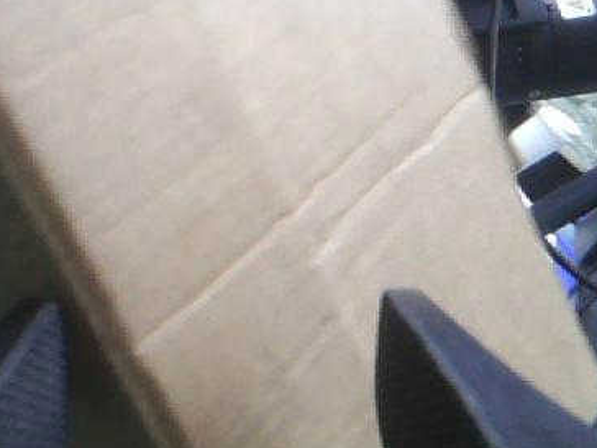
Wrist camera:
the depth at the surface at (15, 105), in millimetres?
104 millimetres

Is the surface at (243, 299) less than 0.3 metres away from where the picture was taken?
yes

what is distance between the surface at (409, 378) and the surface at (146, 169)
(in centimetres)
4.8 centimetres

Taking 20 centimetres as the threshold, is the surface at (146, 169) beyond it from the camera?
no

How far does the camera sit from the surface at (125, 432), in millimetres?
123 millimetres

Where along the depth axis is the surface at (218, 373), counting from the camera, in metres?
0.129 metres

